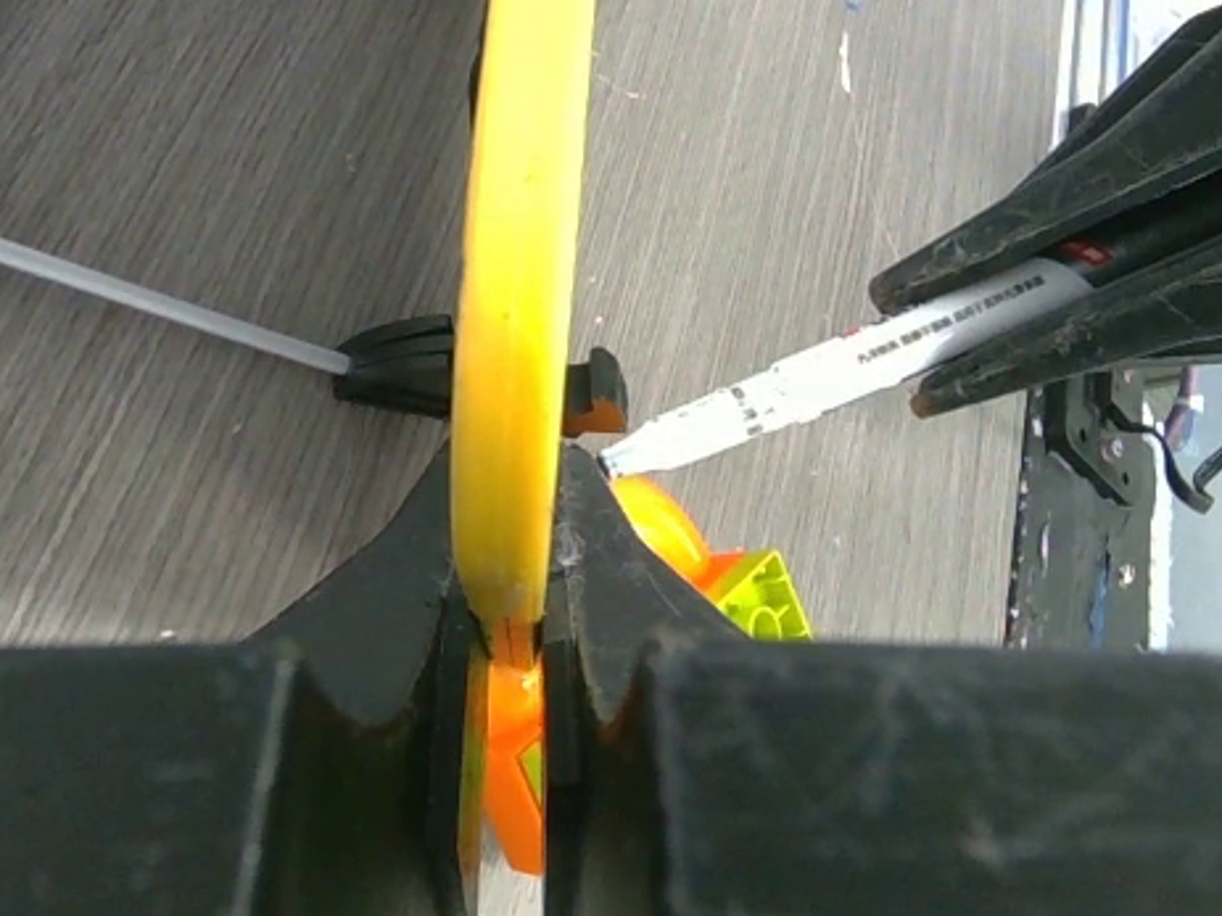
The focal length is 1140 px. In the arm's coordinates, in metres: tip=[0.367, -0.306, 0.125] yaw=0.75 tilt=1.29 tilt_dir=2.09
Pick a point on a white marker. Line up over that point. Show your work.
White marker: at (880, 355)
Where the gripper would land: (179, 554)
Offset right in the picture ≈ 0.049 m
Offset up in the picture ≈ 0.019 m
Picture right, in the arm's axes = (cos(yaw), sin(yaw)) = (cos(0.75), sin(0.75)) = (0.732, 0.682)
Picture up, in the arm's axes = (-sin(yaw), cos(yaw)) = (-0.682, 0.732)
Move = offset right × picture right + offset up × picture up = 0.049 × (0.732, 0.682) + 0.019 × (-0.682, 0.732) = (0.023, 0.047) m
Goal = tip + move = (0.367, -0.306) + (0.023, 0.047) = (0.390, -0.259) m
Distance to move = √(0.023² + 0.047²) = 0.052 m
Already lined up (within 0.02 m)? 0.052 ≥ 0.02, so no
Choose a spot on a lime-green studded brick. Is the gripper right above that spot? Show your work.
Lime-green studded brick: at (771, 600)
Where the gripper would land: (179, 554)
Offset right in the picture ≈ 0.150 m
Offset up in the picture ≈ -0.002 m
Picture right, in the arm's axes = (cos(yaw), sin(yaw)) = (cos(0.75), sin(0.75)) = (0.732, 0.682)
Picture up, in the arm's axes = (-sin(yaw), cos(yaw)) = (-0.682, 0.732)
Move = offset right × picture right + offset up × picture up = 0.150 × (0.732, 0.682) + (-0.002) × (-0.682, 0.732) = (0.111, 0.101) m
Goal = tip + move = (0.367, -0.306) + (0.111, 0.101) = (0.478, -0.205) m
Distance to move = √(0.111² + 0.101²) = 0.150 m
Lined up (within 0.02 m)? 0.150 ≥ 0.02, so no
